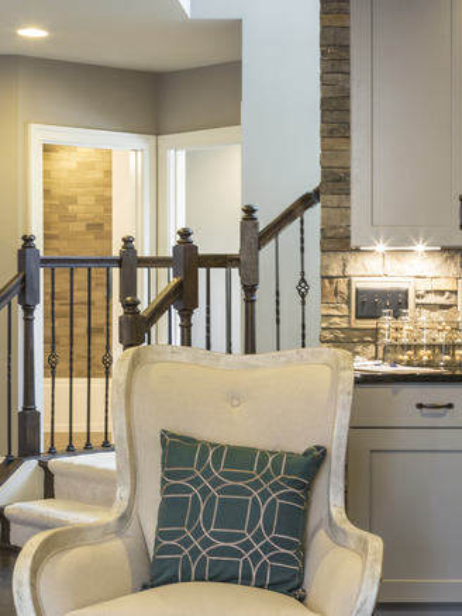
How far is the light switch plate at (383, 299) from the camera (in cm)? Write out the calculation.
Edges: (350, 302), (415, 302)
Actual size ≈ 25.6 cm
Apparent size = 415 − 350 = 65 px
Focal length ≈ 1030 px
Depth = focal length × actual size / apparent size = 1030 × 25.6 / 65 = 405.7 cm
